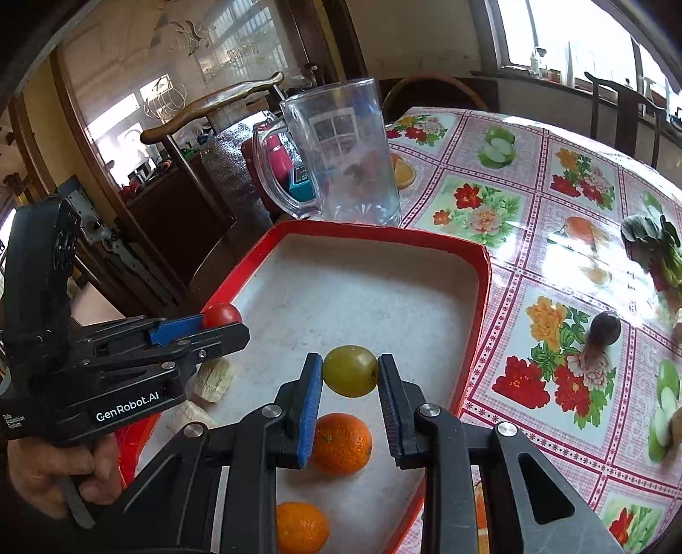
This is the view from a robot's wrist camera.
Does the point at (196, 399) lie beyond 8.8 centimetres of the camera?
yes

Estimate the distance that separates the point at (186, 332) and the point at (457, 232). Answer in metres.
0.247 metres

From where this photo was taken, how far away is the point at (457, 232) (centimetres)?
23.3 centimetres

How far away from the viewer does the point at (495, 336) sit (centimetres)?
15.9 centimetres

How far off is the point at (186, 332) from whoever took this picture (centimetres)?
16.0 centimetres

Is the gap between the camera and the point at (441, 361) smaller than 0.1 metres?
no

